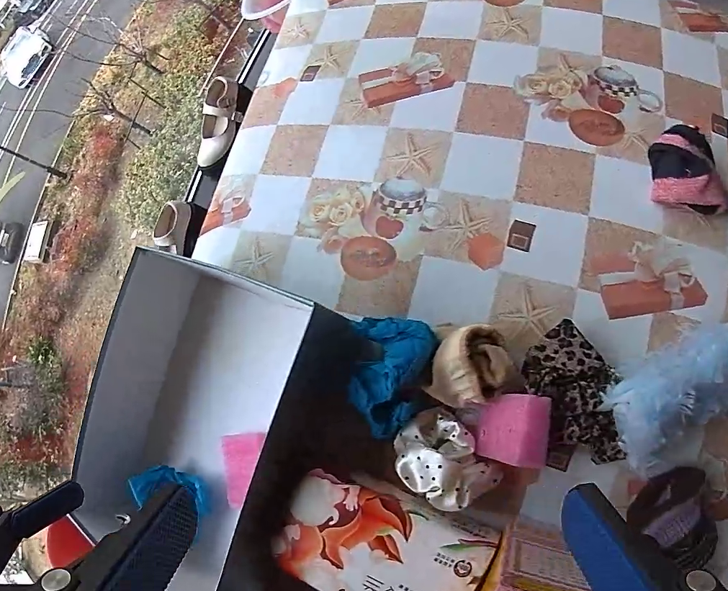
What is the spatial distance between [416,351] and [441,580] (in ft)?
0.517

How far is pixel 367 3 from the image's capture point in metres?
0.467

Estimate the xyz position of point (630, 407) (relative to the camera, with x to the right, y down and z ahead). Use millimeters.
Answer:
(160, 62, 226)

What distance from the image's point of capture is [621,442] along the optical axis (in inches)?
9.64

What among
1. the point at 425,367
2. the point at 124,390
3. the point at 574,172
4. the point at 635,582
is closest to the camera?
the point at 635,582

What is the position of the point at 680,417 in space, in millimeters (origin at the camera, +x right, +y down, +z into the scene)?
(197, 69, 216)

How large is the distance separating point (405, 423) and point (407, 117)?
0.941 feet

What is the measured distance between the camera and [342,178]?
42.1 cm

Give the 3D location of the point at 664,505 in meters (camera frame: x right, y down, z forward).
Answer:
(0.205, 0.135, 0.225)

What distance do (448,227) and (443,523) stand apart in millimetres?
236

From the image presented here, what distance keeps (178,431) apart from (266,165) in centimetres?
29.5

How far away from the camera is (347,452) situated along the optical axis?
1.166 feet

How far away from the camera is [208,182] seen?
0.997 metres

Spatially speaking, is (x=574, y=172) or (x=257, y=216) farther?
(x=257, y=216)

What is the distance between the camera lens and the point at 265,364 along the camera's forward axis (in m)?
0.399

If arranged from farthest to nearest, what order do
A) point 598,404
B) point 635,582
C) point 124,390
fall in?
point 124,390
point 598,404
point 635,582

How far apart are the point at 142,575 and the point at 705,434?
1.197 ft

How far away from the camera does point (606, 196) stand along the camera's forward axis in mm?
329

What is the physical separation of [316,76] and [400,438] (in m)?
0.397

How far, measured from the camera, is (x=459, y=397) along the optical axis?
11.82 inches

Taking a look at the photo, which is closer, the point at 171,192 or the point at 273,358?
the point at 273,358

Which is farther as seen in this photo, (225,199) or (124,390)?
(225,199)

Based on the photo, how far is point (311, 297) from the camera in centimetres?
40.2
